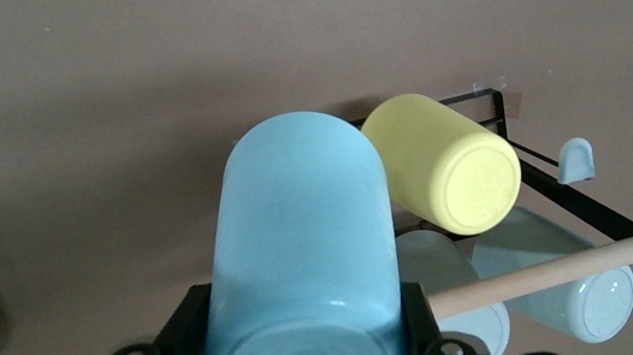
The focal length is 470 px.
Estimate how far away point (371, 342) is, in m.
0.124
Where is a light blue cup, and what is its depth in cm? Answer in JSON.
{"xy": [305, 330], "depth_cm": 12.0}
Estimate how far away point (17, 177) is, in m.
0.357
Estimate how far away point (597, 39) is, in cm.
42.3
